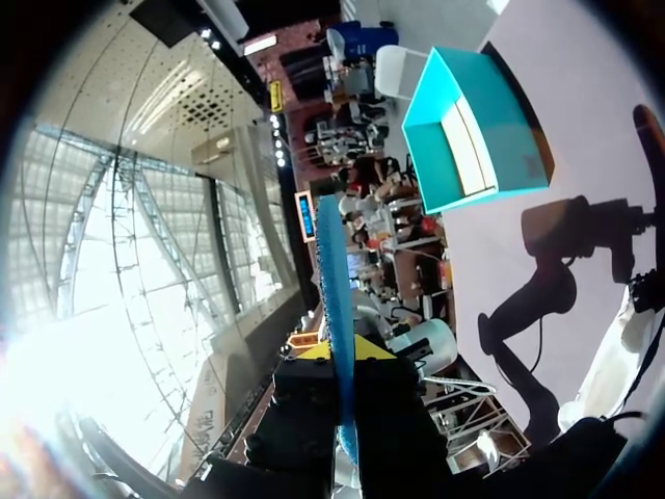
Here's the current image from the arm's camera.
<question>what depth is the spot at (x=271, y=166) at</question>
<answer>around 245.3 in</answer>
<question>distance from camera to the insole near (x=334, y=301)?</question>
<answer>around 3.1 in</answer>
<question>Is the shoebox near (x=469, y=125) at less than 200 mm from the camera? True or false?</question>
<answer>false</answer>
